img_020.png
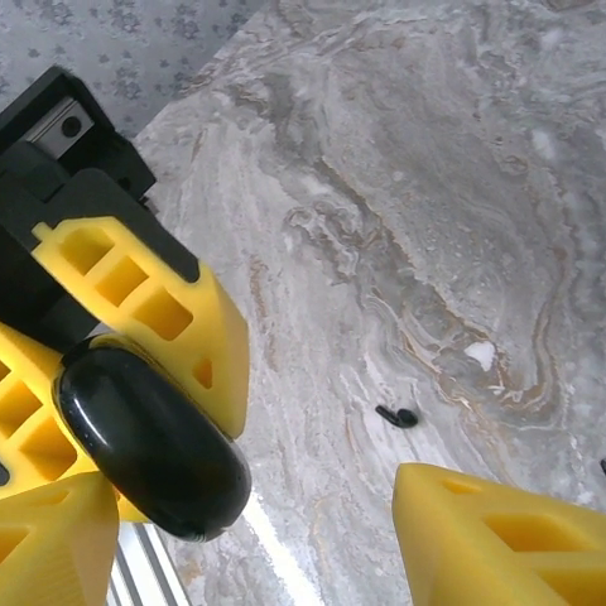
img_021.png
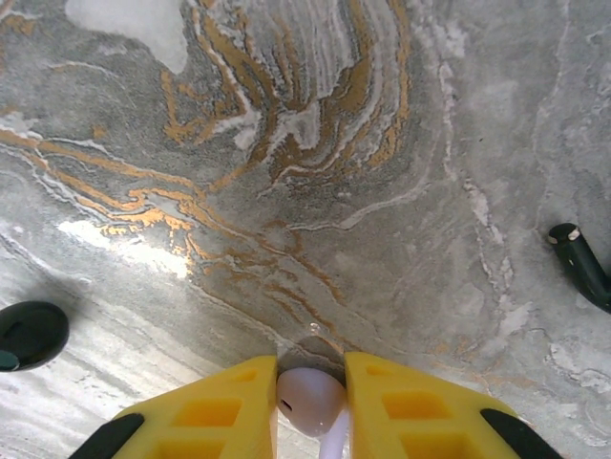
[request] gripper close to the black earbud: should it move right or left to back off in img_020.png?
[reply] left
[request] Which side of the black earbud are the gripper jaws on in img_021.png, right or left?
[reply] right
